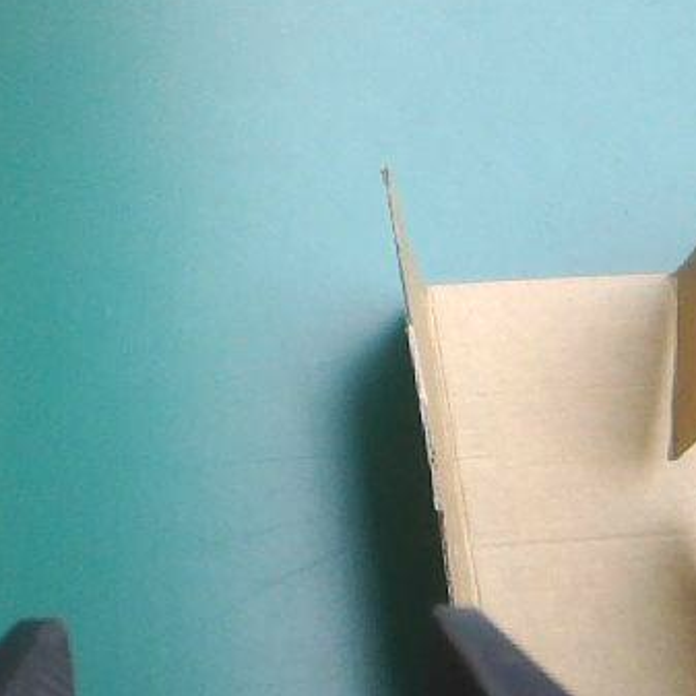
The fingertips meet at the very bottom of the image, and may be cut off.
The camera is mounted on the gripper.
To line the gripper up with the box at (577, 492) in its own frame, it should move 0.127 metres to the right and 0.090 metres down.
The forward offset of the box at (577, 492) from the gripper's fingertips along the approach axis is 0.247 metres.
